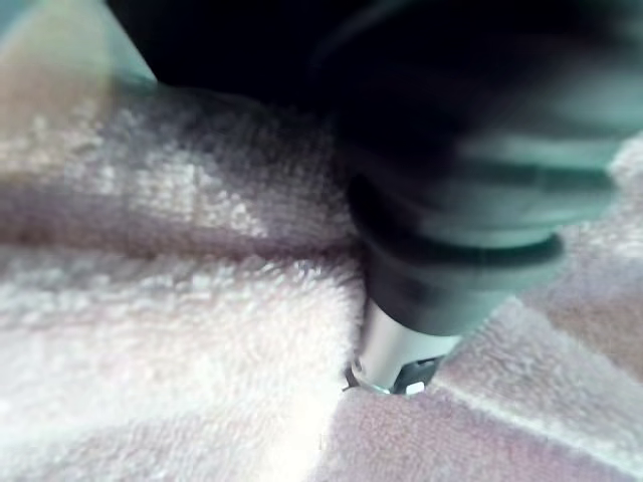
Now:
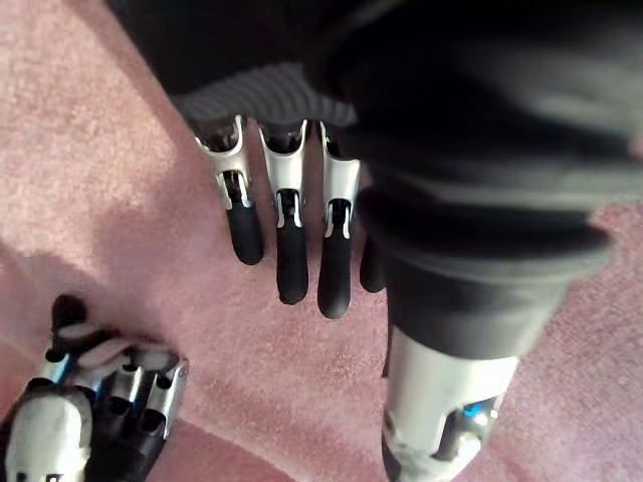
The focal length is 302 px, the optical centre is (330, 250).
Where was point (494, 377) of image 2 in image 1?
on the gripper
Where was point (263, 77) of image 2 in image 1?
moved
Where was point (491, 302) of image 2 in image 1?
on the gripper
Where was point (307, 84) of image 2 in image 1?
moved
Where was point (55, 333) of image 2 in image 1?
out of view
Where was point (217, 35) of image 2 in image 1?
moved
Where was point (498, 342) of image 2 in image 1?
on the gripper
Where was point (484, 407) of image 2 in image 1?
on the gripper
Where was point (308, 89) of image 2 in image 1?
moved
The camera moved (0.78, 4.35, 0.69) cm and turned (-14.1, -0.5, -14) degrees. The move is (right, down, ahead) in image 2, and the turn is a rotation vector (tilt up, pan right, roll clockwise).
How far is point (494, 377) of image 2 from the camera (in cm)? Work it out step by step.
In image 1: it moves with the camera, so can't triangulate
Estimated depth ≈ 6.8 cm
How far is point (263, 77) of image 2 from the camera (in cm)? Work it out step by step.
In image 1: it moved, so can't triangulate
Estimated depth ≈ 6.5 cm
